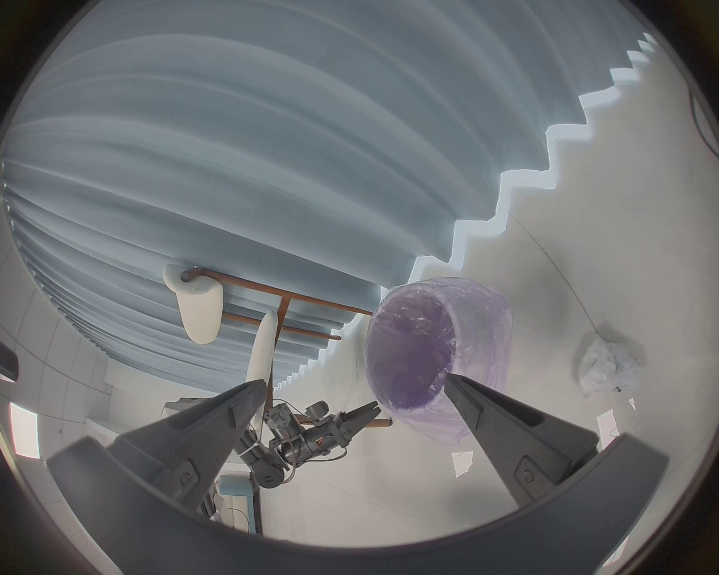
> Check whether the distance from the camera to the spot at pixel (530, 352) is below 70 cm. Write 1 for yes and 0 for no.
1
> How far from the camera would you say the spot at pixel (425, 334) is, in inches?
Close to 17.1 in.
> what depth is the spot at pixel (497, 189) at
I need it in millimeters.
427 mm.
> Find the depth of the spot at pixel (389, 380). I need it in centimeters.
Somewhere near 35.9 cm.
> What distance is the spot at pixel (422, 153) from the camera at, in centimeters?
Somewhere near 31.8 cm.
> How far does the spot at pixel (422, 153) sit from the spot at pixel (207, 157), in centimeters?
Straight line: 45.4 cm.
